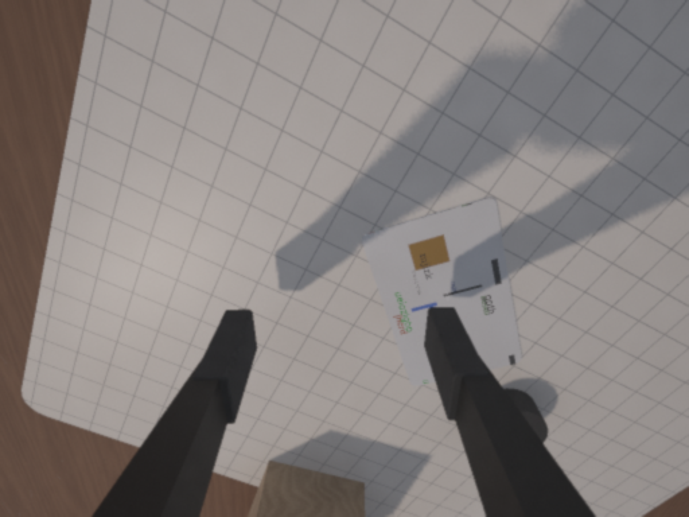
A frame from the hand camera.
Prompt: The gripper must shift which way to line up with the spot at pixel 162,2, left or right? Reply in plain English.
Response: I'm going with left.

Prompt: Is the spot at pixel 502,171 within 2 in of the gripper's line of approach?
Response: No.

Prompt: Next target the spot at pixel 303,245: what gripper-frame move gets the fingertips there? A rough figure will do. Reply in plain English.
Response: It's 1 in to the left, 1 in up and 1 in forward.

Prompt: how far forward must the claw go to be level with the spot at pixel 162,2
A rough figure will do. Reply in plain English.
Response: Approximately 1 in.

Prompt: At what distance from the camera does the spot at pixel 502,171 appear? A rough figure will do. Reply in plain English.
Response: Maybe 6 in.

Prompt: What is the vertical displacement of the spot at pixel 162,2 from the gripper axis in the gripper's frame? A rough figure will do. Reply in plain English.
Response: Looks like 4 in up.

